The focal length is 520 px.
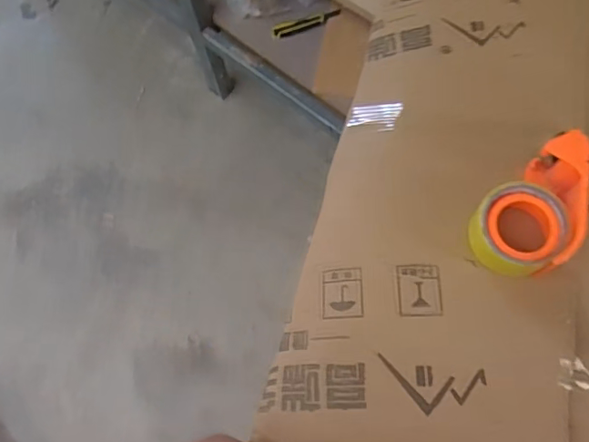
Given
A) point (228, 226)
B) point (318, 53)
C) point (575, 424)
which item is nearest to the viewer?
point (575, 424)

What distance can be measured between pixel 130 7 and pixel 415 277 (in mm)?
1607

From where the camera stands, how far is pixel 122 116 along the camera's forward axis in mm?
1602

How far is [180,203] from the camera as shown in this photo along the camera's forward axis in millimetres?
1533

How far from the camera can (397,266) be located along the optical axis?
1.823 ft

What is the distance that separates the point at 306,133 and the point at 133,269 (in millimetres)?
631

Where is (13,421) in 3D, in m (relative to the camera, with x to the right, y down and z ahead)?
(-0.688, 0.491, 1.298)

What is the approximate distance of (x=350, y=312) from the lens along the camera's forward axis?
21.69 inches

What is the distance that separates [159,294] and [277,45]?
29.41 inches

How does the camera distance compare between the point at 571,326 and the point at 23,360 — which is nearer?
the point at 571,326

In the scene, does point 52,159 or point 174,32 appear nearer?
point 52,159

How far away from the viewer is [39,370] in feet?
4.456

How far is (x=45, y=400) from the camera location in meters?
1.318

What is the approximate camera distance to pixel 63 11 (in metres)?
1.809

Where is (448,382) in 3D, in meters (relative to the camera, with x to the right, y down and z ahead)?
(0.156, 0.163, 0.517)

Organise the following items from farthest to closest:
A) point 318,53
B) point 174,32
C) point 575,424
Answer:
point 174,32 → point 318,53 → point 575,424

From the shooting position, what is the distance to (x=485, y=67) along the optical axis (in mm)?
646

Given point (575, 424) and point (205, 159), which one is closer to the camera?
point (575, 424)

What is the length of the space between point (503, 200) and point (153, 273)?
1126mm

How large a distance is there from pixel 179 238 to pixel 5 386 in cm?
56.9

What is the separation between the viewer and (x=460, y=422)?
50.4cm

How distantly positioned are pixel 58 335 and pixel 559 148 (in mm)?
1302

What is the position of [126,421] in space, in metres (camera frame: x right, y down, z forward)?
(-0.409, 0.487, 1.277)
